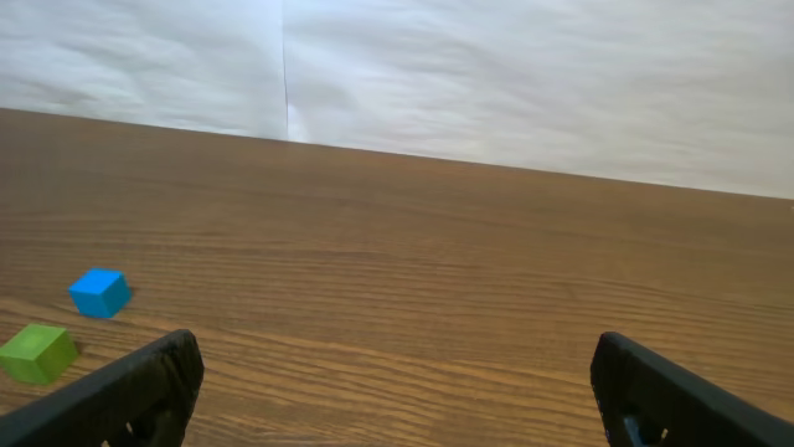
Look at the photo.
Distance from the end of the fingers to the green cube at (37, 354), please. Around 0.278 m to the green cube at (37, 354).
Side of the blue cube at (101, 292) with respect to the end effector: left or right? Left, I think.
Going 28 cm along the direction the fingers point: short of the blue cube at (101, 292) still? no
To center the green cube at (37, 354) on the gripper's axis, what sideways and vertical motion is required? Go 0.227 m left and 0.117 m down.
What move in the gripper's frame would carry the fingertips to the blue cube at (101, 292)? Go 0.227 m left, 0.115 m down and 0.169 m forward.
